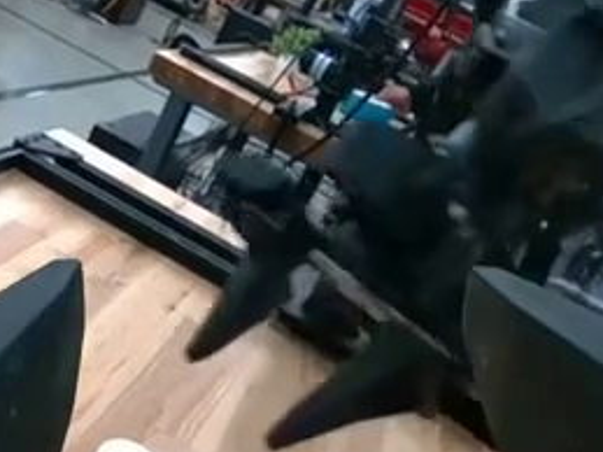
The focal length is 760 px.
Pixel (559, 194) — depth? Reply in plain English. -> Depth: 33.5 centimetres.
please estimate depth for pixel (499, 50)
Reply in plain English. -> It's 39.3 centimetres away.
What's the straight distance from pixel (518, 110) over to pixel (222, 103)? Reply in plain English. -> Best guess: 143.6 centimetres.
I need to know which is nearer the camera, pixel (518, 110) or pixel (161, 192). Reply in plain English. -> Pixel (518, 110), by the look of it.
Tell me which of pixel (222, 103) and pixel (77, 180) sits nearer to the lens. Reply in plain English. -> The closer one is pixel (77, 180).
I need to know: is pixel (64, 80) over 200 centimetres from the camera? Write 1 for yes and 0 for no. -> 1
